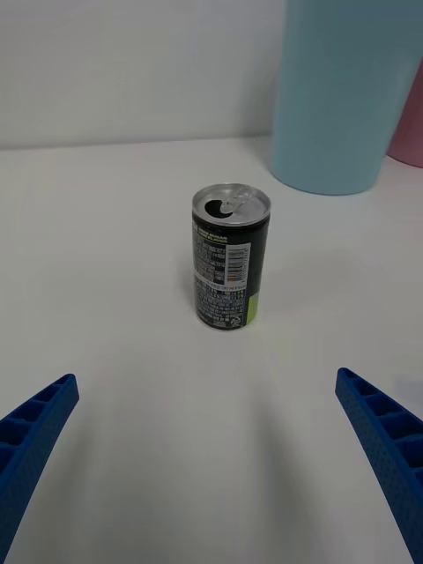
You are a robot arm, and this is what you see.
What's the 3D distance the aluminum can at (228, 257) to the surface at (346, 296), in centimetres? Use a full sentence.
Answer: The distance of the aluminum can at (228, 257) from the surface at (346, 296) is about 13.7 centimetres.
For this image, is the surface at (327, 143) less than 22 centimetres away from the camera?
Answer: nope
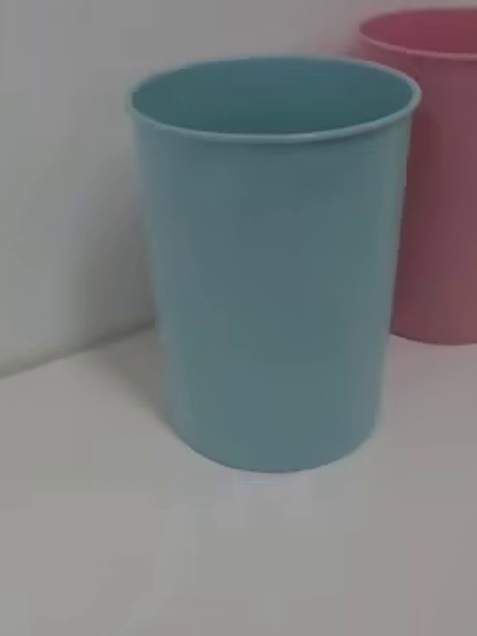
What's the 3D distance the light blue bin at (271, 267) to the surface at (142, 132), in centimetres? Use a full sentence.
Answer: The distance of the light blue bin at (271, 267) from the surface at (142, 132) is about 9.8 centimetres.
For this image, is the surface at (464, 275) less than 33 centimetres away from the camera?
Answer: nope
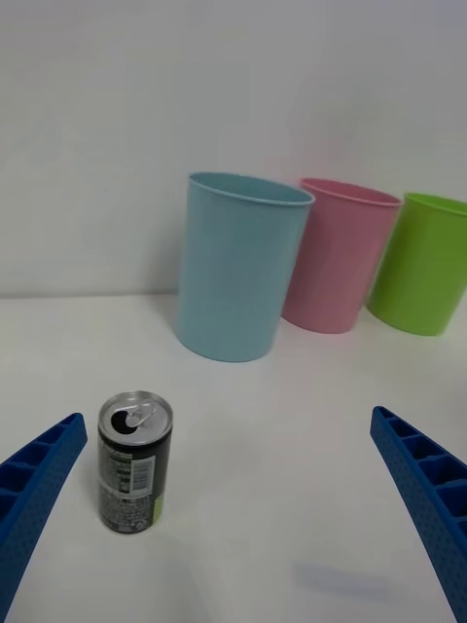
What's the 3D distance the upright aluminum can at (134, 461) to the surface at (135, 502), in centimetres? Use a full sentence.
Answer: The distance of the upright aluminum can at (134, 461) from the surface at (135, 502) is about 4.4 centimetres.
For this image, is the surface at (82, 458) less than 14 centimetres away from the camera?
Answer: nope
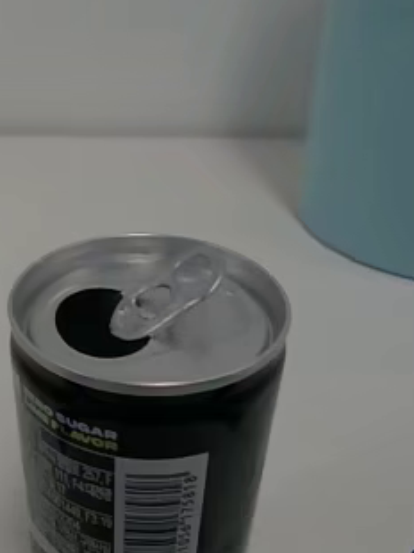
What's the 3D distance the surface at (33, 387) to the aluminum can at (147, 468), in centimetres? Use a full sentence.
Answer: The distance of the surface at (33, 387) from the aluminum can at (147, 468) is about 2.4 centimetres.
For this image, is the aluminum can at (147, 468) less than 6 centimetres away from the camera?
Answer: nope
